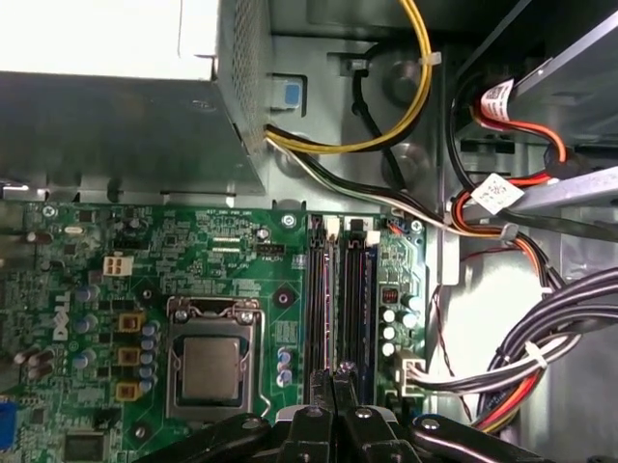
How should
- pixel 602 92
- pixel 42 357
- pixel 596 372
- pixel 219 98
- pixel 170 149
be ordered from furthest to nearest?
pixel 596 372 > pixel 42 357 > pixel 602 92 > pixel 170 149 > pixel 219 98

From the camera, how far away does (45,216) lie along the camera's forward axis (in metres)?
0.21

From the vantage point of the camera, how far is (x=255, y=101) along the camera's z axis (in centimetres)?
15.1

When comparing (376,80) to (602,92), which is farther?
(376,80)

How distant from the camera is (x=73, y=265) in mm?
211

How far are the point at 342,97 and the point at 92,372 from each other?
0.21 meters

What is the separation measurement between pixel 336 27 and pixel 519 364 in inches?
7.99

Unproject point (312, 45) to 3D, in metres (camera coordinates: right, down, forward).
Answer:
(0.003, -0.117, 0.233)

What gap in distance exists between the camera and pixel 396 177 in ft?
0.75

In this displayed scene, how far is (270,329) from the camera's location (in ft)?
0.70

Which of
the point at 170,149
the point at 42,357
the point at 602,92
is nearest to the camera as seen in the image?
the point at 170,149

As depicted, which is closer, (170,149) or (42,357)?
(170,149)

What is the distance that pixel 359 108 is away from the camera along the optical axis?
23.1 cm

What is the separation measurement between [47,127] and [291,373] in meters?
0.16

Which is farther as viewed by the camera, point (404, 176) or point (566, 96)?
point (404, 176)

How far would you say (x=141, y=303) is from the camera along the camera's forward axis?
21.1cm

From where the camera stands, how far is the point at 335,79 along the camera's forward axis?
233mm

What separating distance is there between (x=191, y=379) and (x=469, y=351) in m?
0.16

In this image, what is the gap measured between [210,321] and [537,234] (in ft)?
0.58

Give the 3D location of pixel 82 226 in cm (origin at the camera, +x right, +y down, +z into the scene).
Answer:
(-12.6, -0.6, 21.2)

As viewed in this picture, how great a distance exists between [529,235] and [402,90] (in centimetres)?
11.2

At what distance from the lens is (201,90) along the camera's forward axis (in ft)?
0.26

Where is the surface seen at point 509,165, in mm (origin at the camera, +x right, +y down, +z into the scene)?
(121, -43, 228)
